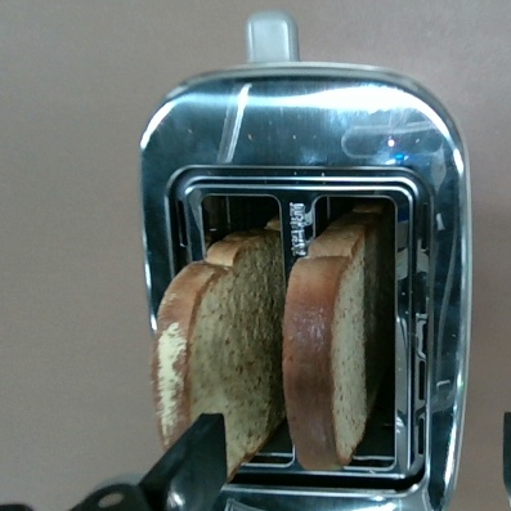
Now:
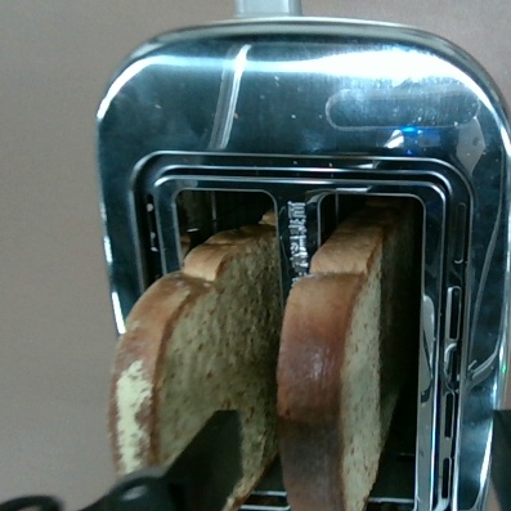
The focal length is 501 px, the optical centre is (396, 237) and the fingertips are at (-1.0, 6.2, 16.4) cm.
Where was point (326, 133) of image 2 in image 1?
[319, 149]
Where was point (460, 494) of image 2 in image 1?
[432, 449]
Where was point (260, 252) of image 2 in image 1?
[266, 249]
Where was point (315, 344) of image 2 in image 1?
[312, 305]
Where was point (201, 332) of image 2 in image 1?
[221, 306]
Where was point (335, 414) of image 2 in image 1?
[327, 362]
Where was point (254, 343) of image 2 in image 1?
[261, 322]
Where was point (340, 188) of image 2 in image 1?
[330, 192]
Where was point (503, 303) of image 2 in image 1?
[461, 281]
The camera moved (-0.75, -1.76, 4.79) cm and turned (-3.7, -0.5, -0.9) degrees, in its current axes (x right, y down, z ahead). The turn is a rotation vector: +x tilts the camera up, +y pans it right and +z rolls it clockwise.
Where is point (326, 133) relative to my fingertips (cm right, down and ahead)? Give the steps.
In image 1: (319, 149)
Lens distortion: small
Without the rotation = (319, 149) rotated by (3.7, 0.5, 0.9) degrees = (324, 114)
Parallax in y = 114 - 133 = -19 px
Pixels from centre = 114 - 237 = -123 px
Depth = (focal length · move down - pixels from centre · move ahead) / parallax = (501 · (-1.76) - (-123) · 4.79) / (-19) = (-881.76 - (-589.17)) / (-19) = -292.59 / (-19) = 15.4 cm
Right of the camera = (x - centre x) · depth / focal length = (326 - 396) · 15.4 / 501 = -2.2 cm
Down from the camera = (y - centre y) · depth / focal length = (133 - 237) · 15.4 / 501 = -3.2 cm
From the fingertips = (right, down, depth) - fingertips = (-2.2, -3.2, 15.4) - (-1.0, 6.2, 16.4) = (-1.2, -9.4, -1.0) cm
Between the fingers? no
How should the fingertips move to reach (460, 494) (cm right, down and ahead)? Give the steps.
In image 1: (432, 449)
Lens distortion: small
Without the rotation = (432, 449) rotated by (3.7, 0.5, 0.9) degrees = (432, 412)
Parallax in y = 412 - 494 = -82 px
Pixels from centre = 412 - 237 = 175 px
Depth = (focal length · move down - pixels from centre · move ahead) / parallax = (501 · (-1.76) - 175 · 4.79) / (-82) = (-881.76 - 838.25) / (-82) = -1720.01 / (-82) = 21.0 cm
Right of the camera = (x - centre x) · depth / focal length = (460 - 396) · 21.0 / 501 = 2.7 cm
Down from the camera = (y - centre y) · depth / focal length = (494 - 237) · 21.0 / 501 = 10.8 cm
From the fingertips = (right, down, depth) - fingertips = (2.7, 10.8, 21.0) - (-1.0, 6.2, 16.4) = (3.7, 4.6, 4.6) cm
Between the fingers? no
